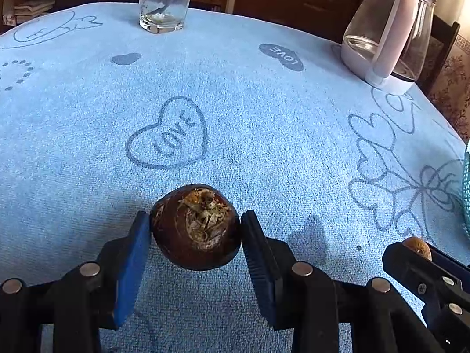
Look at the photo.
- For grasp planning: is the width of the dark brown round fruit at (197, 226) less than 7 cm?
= Yes
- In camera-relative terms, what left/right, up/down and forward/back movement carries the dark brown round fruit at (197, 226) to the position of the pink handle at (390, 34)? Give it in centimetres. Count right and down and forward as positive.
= [25.4, -18.1, 15.6]
